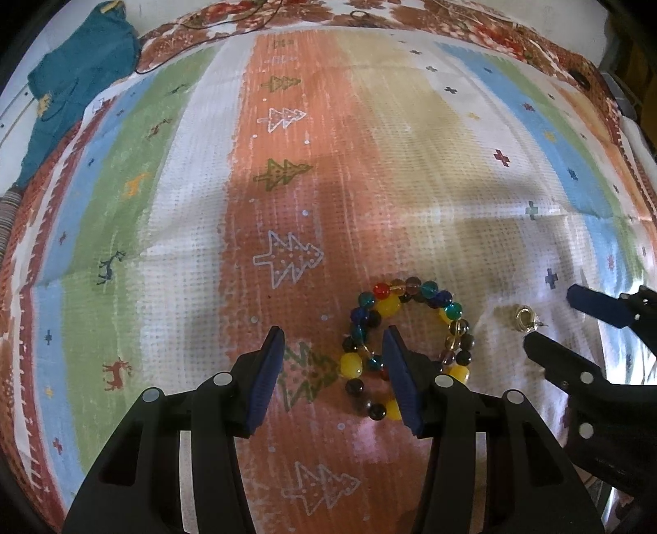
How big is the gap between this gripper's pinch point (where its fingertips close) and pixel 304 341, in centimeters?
1.5

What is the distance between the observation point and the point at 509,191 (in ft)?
0.531

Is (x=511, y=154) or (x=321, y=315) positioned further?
(x=511, y=154)

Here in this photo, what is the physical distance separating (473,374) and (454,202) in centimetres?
11.5

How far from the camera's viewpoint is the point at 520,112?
213 mm

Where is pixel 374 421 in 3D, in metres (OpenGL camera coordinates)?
(0.022, -0.081, -0.117)

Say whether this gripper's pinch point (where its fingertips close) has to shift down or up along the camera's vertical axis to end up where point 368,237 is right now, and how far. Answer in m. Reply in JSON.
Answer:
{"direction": "up", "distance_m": 0.055}

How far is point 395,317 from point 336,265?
4.5 centimetres

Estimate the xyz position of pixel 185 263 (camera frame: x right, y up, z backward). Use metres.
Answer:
(-0.094, 0.005, -0.142)

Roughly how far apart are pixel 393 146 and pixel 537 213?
13.5cm

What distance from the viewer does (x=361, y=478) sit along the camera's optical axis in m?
0.103

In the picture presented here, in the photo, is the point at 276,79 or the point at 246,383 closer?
the point at 246,383

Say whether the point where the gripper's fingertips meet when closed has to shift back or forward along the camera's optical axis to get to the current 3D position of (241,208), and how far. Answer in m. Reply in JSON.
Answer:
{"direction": "forward", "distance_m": 0.026}

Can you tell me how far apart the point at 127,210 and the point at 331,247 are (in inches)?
7.00

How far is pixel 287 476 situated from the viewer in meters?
0.101

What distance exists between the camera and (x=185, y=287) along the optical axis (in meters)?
0.137

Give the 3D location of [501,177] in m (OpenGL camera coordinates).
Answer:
(0.142, 0.078, -0.167)

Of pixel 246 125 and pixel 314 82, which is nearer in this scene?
pixel 246 125

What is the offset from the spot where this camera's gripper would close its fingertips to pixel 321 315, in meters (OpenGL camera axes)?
(-0.006, 0.010, -0.007)

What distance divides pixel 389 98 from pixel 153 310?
0.872 feet

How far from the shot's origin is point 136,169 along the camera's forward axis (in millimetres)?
173

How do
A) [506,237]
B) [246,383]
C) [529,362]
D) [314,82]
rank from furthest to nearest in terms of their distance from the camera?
1. [314,82]
2. [506,237]
3. [529,362]
4. [246,383]

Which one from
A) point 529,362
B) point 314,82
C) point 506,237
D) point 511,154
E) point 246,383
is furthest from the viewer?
point 314,82

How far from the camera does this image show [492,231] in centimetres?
15.1

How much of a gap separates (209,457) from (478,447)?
151 millimetres

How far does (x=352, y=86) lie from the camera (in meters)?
0.206

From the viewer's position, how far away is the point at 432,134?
18.1cm
